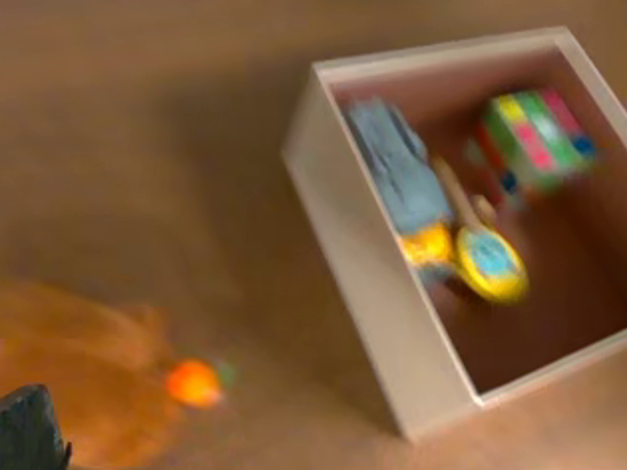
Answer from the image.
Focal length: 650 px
**Question:** Estimate the camera's range to pixel (391, 291). (in cm)
**Answer:** 33.2 cm.

**Question:** Can you see whether pixel (142, 433) or pixel (582, 323) is farther from the camera?
**Answer:** Pixel (582, 323).

**Question:** Out of pixel (418, 311) and pixel (60, 162), which is closer in?
**Answer:** Pixel (418, 311).

**Question:** How long would a straight line from pixel (582, 323) to pixel (418, 311) be, in cm?
**Answer:** 16.8 cm.

**Question:** Checking: how far is pixel (558, 289) from my camera right now, in cm?
**Answer:** 42.6 cm.

